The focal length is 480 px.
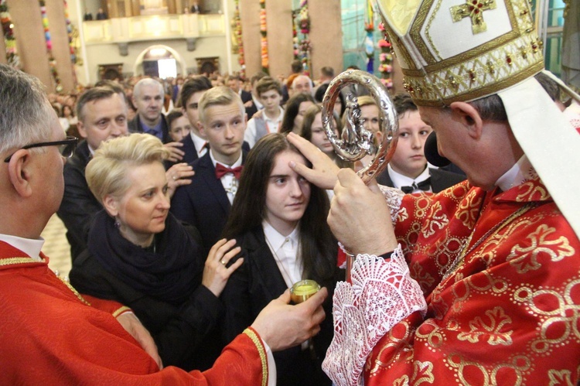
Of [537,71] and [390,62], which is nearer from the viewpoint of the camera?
[537,71]

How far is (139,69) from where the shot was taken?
29453mm

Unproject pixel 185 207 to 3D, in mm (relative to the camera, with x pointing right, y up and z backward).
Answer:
(-642, -90, -2926)

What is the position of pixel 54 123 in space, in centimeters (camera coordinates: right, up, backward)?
(-60, 18, -122)

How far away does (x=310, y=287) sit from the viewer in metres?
1.70

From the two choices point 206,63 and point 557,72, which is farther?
point 206,63

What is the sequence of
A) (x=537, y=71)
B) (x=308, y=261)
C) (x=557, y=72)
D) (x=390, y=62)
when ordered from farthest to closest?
1. (x=390, y=62)
2. (x=557, y=72)
3. (x=308, y=261)
4. (x=537, y=71)

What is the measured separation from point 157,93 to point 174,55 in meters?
25.7

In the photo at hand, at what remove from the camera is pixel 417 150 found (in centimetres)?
278

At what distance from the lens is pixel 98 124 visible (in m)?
3.22

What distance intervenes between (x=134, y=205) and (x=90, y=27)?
29568 millimetres

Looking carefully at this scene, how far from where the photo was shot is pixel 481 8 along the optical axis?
105 cm

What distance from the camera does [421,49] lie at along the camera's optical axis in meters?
1.12

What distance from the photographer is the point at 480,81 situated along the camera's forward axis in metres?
1.06

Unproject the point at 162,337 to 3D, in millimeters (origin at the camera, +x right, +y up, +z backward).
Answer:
(-524, -596, -1967)

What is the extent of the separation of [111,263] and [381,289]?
131 cm

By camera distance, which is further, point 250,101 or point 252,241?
point 250,101

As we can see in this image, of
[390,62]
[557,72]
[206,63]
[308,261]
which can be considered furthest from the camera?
[206,63]

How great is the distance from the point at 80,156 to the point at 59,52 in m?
14.1

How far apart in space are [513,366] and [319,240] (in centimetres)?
137

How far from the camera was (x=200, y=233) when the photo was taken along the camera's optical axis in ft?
9.65

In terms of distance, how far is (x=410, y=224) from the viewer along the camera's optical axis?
1.57 meters

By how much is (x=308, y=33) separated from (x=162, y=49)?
71.0 feet
